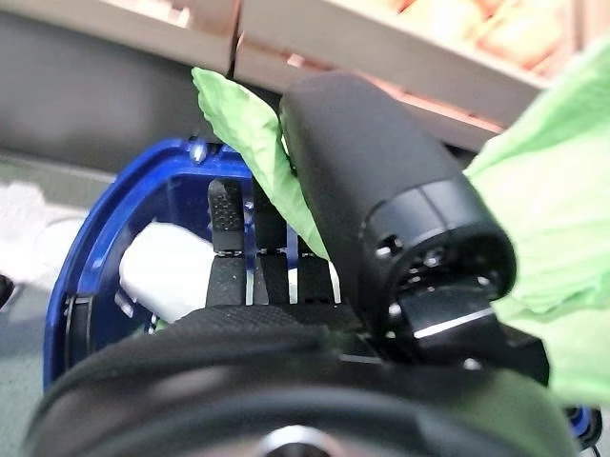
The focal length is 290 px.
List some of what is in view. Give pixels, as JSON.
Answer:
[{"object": "lettuce leaf", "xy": [253, 144]}, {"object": "basket", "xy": [115, 228]}]

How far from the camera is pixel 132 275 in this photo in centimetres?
24.5

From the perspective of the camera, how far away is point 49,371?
17.2 centimetres

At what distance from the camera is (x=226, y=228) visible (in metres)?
0.136

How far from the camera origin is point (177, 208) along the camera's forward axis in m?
0.310

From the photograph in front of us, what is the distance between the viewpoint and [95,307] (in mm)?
209

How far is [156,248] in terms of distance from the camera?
9.94 inches

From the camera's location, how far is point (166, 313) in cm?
26.1
